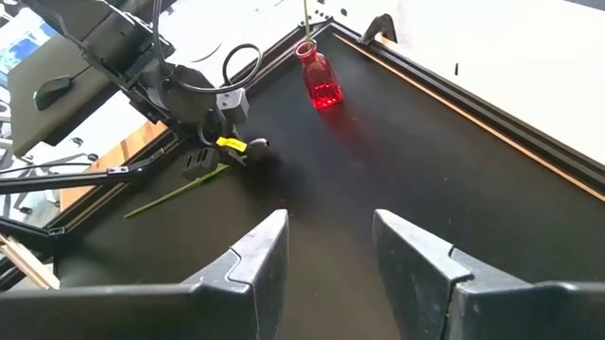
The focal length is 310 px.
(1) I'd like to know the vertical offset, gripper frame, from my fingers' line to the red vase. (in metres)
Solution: 0.011 up
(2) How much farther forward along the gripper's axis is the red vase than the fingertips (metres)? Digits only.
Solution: 0.437
